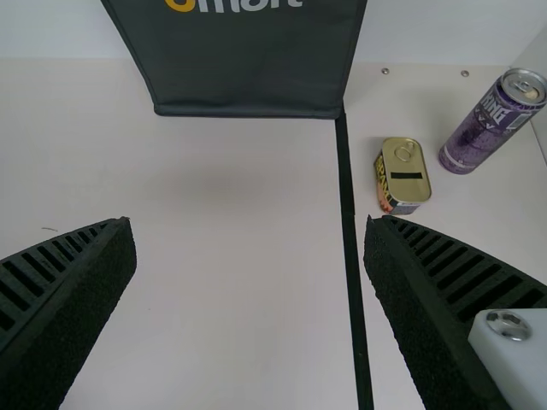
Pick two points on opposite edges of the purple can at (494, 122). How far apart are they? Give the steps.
Physical span ≈ 5.9 cm
Endpoints: (476, 104), (510, 138)
Span in pixels = √((510 - 476)² + (138 - 104)²) = 48 px
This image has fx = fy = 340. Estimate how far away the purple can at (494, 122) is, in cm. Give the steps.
Distance from the camera = focal length · physical span / span in pixels = 340 · 5.9 / 48 = 41.8 cm
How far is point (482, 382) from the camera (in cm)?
5.7
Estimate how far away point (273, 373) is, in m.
0.386
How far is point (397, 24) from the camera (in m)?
0.528
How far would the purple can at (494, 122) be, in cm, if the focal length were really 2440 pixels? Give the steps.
Distance from the camera = focal length · physical span / span in pixels = 2440 · 5.9 / 48 = 299.9 cm
